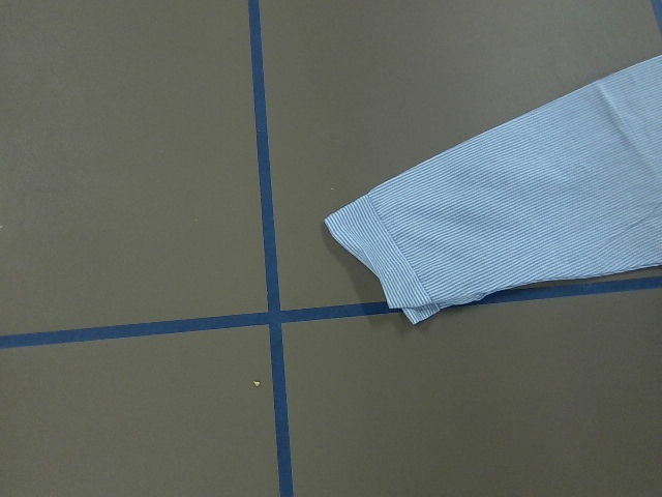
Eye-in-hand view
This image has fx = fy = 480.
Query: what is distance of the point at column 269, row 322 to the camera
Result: The camera is separated from the point at column 269, row 322 by 0.390 meters.
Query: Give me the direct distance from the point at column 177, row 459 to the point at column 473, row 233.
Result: The point at column 177, row 459 and the point at column 473, row 233 sit about 0.298 meters from each other.
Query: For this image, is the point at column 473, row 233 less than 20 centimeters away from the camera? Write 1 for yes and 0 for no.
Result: 0
